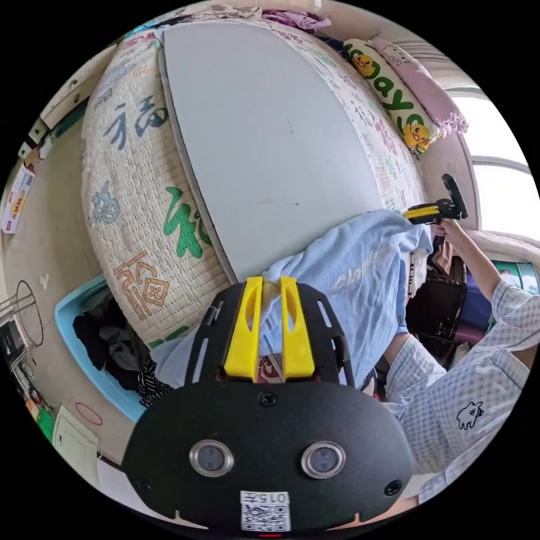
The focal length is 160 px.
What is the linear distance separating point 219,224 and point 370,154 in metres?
0.587

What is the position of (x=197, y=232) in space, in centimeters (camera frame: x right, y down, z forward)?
(-11.1, -6.2, 21.2)

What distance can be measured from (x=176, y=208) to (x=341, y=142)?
42.7cm

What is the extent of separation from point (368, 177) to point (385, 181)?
0.607ft

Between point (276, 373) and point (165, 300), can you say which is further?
point (276, 373)

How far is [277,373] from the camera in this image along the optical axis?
300 millimetres

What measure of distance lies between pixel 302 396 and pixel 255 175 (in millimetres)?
267

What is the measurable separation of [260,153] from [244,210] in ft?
0.355

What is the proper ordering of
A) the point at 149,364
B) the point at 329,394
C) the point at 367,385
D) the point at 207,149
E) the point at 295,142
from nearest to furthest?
the point at 329,394 → the point at 207,149 → the point at 295,142 → the point at 149,364 → the point at 367,385

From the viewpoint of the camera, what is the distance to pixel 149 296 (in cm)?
19.3

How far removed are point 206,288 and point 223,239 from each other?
0.262 ft

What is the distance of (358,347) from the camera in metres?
0.412

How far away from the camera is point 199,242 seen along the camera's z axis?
0.216 m

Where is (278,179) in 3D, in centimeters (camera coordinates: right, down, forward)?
(0.8, -16.0, 23.7)

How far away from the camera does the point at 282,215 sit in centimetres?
24.7

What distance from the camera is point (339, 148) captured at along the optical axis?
304 mm

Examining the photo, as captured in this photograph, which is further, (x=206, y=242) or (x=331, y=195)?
(x=331, y=195)

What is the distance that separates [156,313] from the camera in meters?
0.201

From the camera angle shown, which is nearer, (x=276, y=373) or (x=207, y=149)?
(x=207, y=149)

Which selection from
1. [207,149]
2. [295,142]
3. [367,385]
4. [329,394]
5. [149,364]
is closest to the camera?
[329,394]

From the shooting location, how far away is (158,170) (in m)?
0.171

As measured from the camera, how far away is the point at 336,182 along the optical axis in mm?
297

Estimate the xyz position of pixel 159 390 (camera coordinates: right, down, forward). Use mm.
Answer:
(-466, 470, 436)
